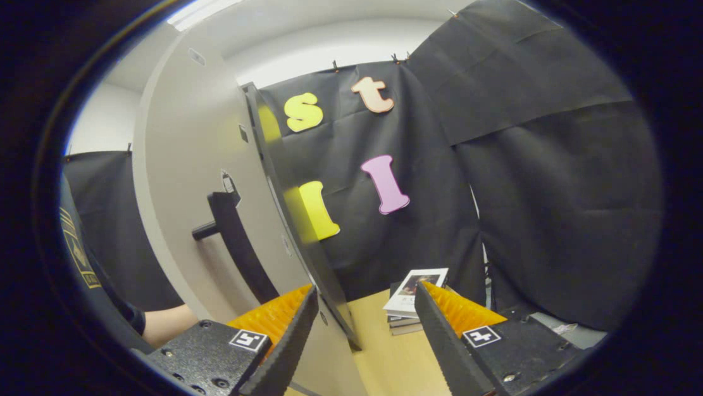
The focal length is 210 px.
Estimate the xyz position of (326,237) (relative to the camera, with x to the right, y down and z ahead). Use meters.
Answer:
(-0.114, 0.206, 0.908)

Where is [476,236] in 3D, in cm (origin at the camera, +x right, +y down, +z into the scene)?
(69.2, 23.6, 95.6)

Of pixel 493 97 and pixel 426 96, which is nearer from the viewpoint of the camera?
pixel 493 97

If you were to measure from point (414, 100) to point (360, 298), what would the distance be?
1259mm

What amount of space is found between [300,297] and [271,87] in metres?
1.264

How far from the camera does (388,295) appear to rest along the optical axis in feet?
2.457

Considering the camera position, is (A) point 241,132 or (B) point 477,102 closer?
(A) point 241,132

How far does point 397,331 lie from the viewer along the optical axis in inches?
19.70

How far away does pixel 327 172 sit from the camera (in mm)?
989

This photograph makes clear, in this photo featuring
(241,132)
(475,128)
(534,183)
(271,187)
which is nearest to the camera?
(241,132)

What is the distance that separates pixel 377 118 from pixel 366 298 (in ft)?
3.327

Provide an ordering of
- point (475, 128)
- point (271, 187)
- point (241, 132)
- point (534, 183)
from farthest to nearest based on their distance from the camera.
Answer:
point (475, 128) → point (534, 183) → point (271, 187) → point (241, 132)

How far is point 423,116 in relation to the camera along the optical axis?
39.97 inches

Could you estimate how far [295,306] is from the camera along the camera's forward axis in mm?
106

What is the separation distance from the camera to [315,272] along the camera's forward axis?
43.5 cm

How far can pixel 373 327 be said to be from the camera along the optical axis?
575mm

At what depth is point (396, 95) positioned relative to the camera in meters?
1.029

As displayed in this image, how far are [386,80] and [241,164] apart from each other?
44.34 inches

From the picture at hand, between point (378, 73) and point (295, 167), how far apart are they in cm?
84.5

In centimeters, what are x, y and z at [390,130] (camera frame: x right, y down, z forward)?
(20.3, -40.8, 100.6)

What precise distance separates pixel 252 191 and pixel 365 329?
0.635m

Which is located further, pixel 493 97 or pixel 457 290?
pixel 457 290

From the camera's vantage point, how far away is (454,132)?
3.119 ft
